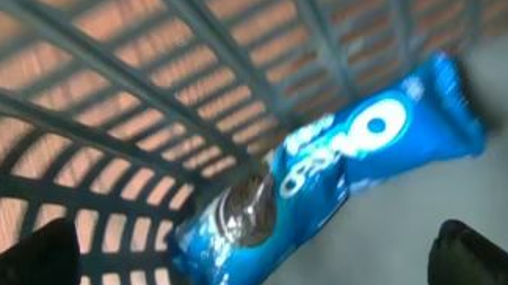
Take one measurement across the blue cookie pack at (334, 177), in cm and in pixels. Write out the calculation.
Physical size ≈ 18.3 cm
Edges: (187, 275), (461, 93)
Size in pixels = √((461 − 187)² + (275 − 93)²) = 329 px
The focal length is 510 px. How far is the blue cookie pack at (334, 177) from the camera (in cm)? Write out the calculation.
Depth = focal length × physical size / size in pixels = 510 × 18.3 / 329 = 28.4 cm
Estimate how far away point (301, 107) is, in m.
0.270
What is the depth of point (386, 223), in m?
0.286
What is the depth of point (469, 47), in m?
0.291
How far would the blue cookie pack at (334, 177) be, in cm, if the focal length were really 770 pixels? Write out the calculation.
Depth = focal length × physical size / size in pixels = 770 × 18.3 / 329 = 42.8 cm
